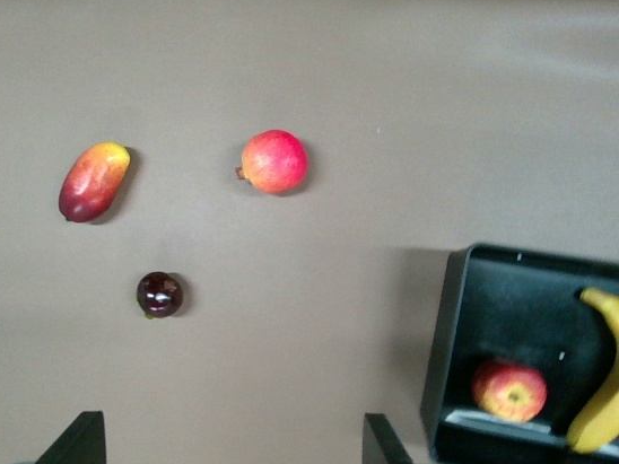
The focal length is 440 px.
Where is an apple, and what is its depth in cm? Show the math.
Pixel: (507, 388)
Endpoints: (501, 416), (516, 363)
Size in the image = √((516 − 501)² + (416 − 363)²) = 55 px
Real size ≈ 6.2 cm
Depth = focal length × real size ÷ size in the image = 440 × 6.2 ÷ 55 = 49.6 cm
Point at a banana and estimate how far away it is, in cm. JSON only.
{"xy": [594, 428], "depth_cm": 49.6}
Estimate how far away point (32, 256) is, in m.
0.64
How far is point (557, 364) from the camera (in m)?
0.53
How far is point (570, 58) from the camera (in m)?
0.51
